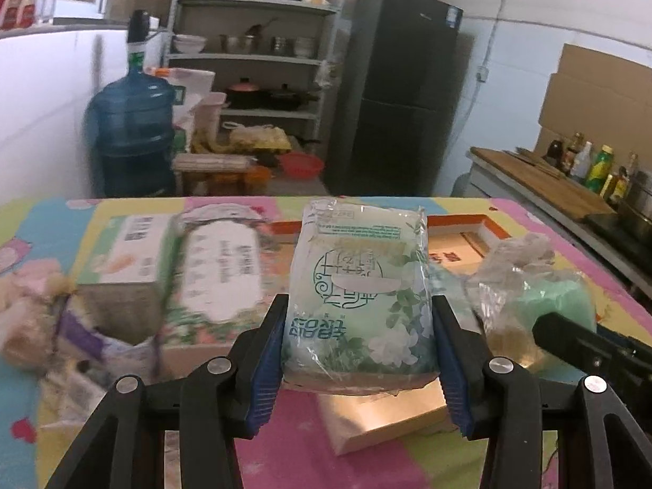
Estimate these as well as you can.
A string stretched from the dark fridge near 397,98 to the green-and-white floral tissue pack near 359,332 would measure 1.96 m.
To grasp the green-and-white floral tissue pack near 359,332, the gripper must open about 0.05 m.
